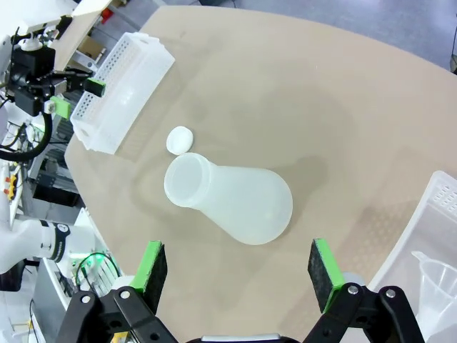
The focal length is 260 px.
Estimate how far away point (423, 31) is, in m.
0.956
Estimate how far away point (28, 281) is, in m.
2.002
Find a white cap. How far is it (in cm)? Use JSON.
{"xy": [180, 139], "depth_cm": 45.8}
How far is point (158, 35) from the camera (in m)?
0.632
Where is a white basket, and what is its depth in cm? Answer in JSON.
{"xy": [126, 69], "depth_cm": 65.1}
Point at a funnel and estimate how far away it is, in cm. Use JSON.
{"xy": [438, 287], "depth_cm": 21.2}
